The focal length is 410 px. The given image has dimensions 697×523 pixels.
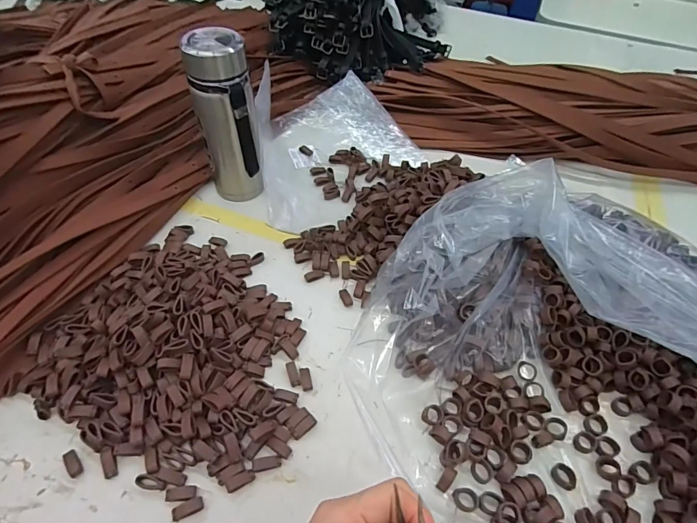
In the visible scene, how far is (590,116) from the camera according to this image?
0.606 m

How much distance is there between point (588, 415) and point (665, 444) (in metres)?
0.058

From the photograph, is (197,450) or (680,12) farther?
(680,12)

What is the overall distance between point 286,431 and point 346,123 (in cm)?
48.4

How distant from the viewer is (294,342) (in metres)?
0.426

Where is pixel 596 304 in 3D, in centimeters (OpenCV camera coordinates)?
(20.9, 3.6, 35.4)

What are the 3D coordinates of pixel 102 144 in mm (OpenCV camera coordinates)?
(-316, -150, 524)

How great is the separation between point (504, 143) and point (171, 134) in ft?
1.621

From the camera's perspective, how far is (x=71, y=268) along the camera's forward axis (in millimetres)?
447

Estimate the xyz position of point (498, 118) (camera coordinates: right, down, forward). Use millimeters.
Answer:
(231, -221, 643)

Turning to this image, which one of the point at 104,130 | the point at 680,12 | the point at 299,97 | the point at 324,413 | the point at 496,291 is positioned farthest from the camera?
the point at 680,12

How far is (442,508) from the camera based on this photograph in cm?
34.4

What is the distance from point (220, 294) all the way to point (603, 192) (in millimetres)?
550

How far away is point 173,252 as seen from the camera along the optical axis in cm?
49.1

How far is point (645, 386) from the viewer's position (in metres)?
0.393

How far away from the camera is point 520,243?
492 mm

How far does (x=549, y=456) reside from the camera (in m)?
0.373

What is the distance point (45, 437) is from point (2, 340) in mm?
104

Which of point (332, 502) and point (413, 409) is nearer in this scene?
point (332, 502)

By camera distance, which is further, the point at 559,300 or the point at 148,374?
the point at 559,300

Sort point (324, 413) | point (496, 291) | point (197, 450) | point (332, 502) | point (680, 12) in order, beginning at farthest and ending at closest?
point (680, 12) > point (496, 291) > point (324, 413) > point (197, 450) > point (332, 502)

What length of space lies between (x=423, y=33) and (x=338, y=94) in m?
0.379

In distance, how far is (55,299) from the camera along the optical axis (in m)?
0.424
